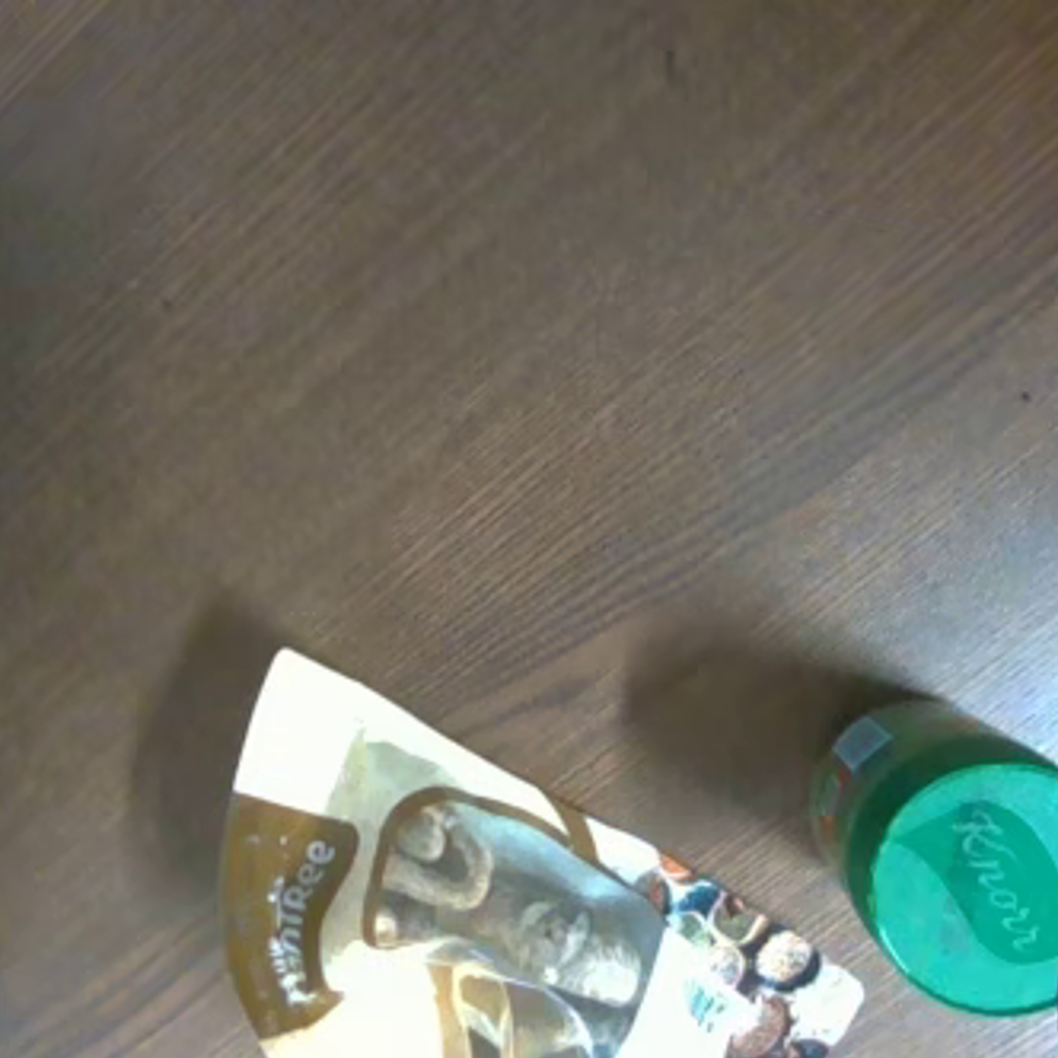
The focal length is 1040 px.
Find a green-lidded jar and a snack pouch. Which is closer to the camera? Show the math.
Green-lidded jar: at (973, 842), depth ≈ 25.4 cm
Snack pouch: at (450, 913), depth ≈ 31.3 cm
Compare the depths: 25.4 < 31.3
Closer to the camera: green-lidded jar
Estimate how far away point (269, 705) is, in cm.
31.2
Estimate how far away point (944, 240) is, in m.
0.325
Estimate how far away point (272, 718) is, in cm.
31.4
